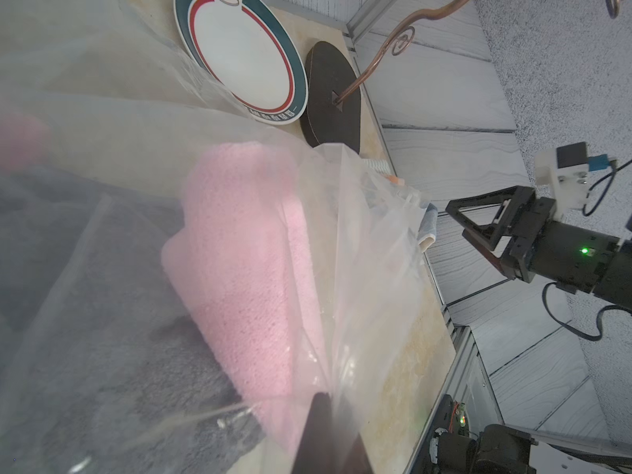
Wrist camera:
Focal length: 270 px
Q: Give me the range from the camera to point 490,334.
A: 65.2 cm
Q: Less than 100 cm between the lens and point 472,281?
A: Yes
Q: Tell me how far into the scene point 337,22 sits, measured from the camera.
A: 53.7 cm
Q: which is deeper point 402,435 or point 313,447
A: Point 402,435
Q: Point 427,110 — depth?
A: 54.8 cm
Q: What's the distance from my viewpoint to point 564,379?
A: 59.9 cm
